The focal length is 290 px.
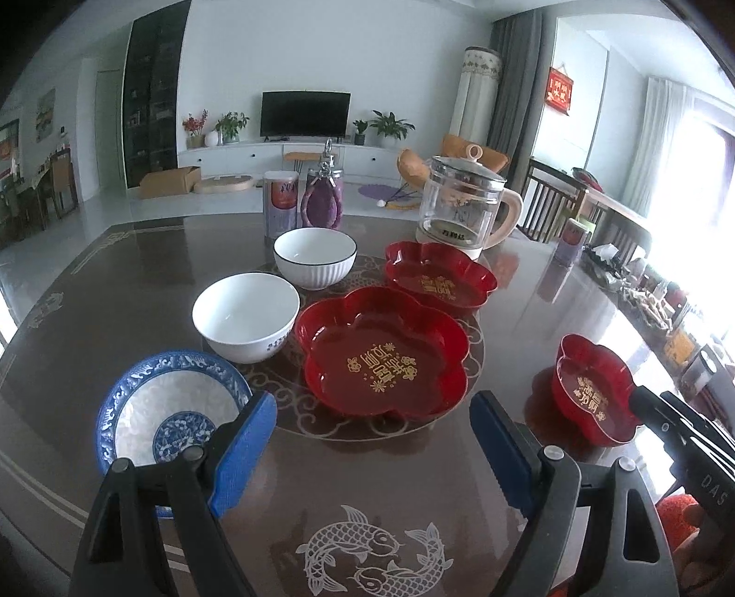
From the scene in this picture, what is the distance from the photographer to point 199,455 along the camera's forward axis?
0.208 feet

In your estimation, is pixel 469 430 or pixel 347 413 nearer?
pixel 347 413

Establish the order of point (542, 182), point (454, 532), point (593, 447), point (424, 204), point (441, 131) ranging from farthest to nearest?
point (441, 131) > point (542, 182) > point (424, 204) > point (593, 447) > point (454, 532)

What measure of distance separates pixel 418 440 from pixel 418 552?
10.7 centimetres

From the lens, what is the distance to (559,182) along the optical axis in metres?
1.811

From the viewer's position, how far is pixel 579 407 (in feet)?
0.751

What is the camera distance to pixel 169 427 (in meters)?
0.195

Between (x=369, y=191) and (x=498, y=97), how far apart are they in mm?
1635

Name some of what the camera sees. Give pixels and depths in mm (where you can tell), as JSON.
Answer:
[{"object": "purple jar", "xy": [324, 200], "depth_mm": 466}, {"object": "blue-patterned bowl", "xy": [168, 412], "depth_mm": 204}, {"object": "ribbed white bowl", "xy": [315, 264]}, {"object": "fish inlay", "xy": [374, 580]}, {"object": "glass kettle", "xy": [465, 209]}, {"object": "plain white bowl", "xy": [247, 314], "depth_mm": 303}]

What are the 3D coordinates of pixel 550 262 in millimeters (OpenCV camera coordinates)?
(473, -100, 631)

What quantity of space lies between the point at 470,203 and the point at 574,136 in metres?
2.621

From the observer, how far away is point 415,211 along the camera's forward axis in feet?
7.228

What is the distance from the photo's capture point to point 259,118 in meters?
2.321

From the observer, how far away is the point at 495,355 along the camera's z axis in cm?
34.0

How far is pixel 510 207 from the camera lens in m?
0.521

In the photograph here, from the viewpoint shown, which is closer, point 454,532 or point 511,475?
point 511,475

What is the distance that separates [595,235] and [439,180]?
10.714 ft

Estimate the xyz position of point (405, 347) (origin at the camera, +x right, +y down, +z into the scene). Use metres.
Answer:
(0.044, 0.055, 0.323)
